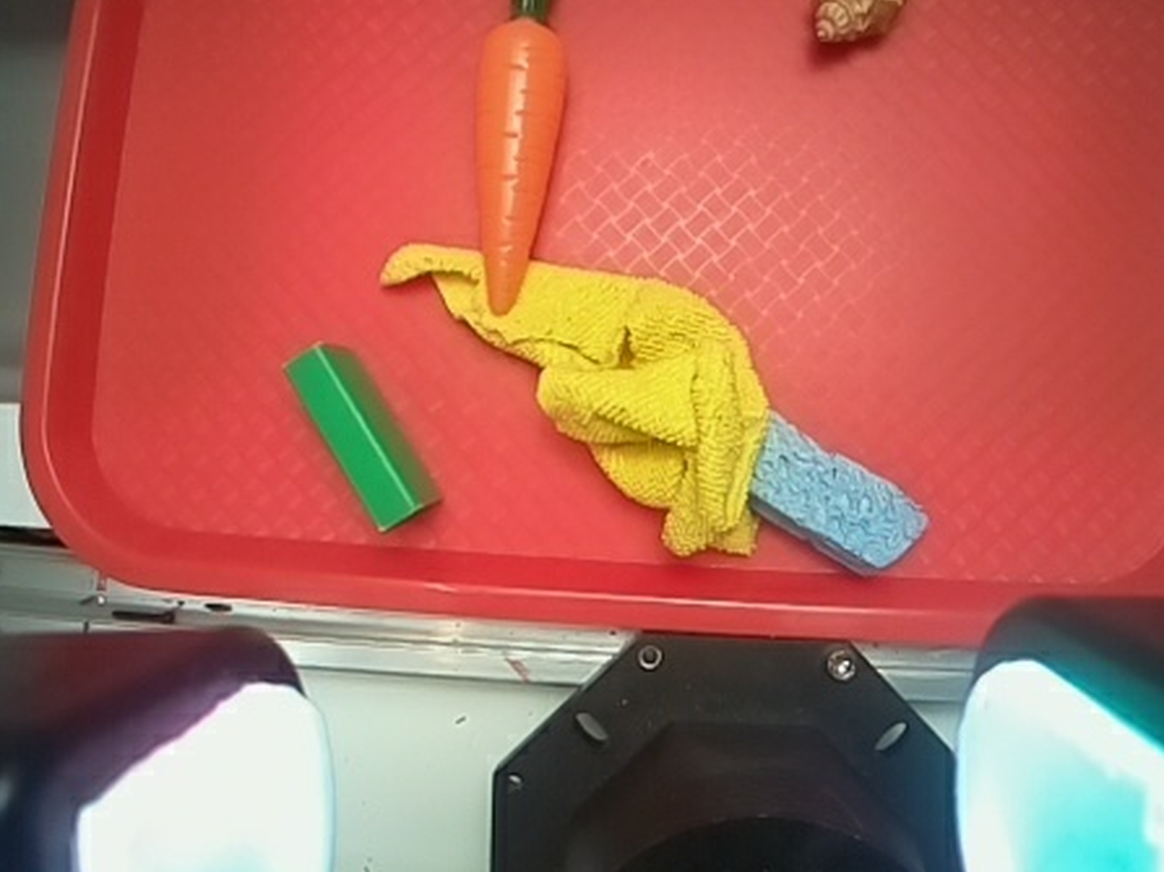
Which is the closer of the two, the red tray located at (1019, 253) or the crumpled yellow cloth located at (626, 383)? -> The crumpled yellow cloth is closer.
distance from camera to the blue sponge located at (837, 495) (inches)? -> Somewhere near 10.2 in.
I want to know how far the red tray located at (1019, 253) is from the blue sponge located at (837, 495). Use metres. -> roughly 0.108 m
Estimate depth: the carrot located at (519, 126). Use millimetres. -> Depth: 272 mm.
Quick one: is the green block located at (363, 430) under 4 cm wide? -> yes
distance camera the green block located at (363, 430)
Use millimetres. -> About 259 mm from the camera.
